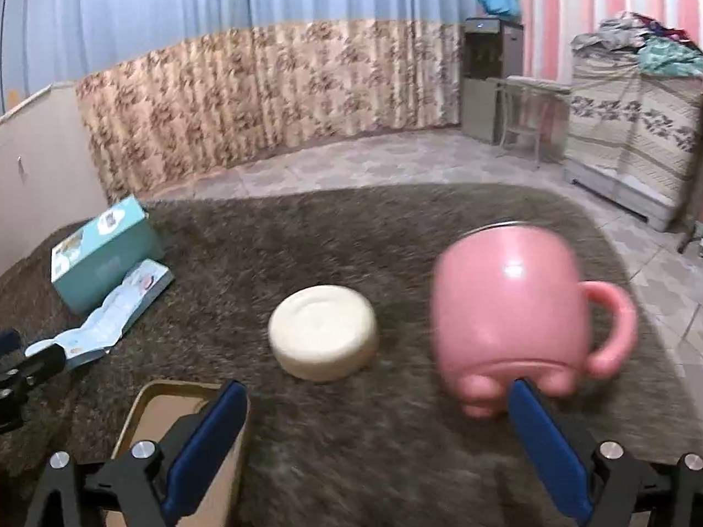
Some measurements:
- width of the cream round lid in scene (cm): 6.0
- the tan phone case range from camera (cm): 11.4
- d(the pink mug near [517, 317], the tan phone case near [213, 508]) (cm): 15.6
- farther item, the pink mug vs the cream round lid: cream round lid
